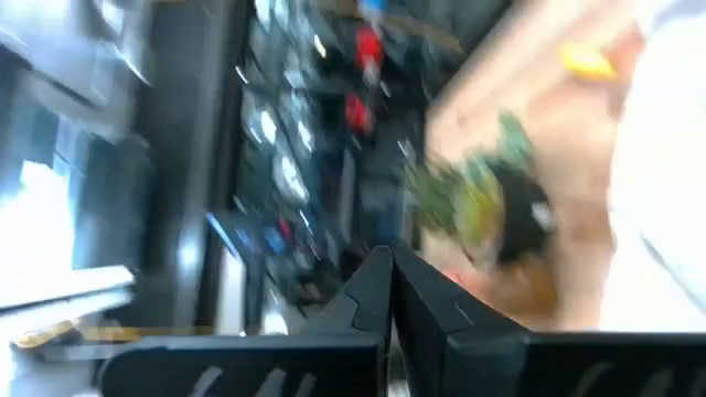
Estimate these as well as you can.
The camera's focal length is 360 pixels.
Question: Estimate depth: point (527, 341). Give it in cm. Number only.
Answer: 3.5

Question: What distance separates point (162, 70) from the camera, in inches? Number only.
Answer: 114.7

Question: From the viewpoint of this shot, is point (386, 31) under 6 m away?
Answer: yes

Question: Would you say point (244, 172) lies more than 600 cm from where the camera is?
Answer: no

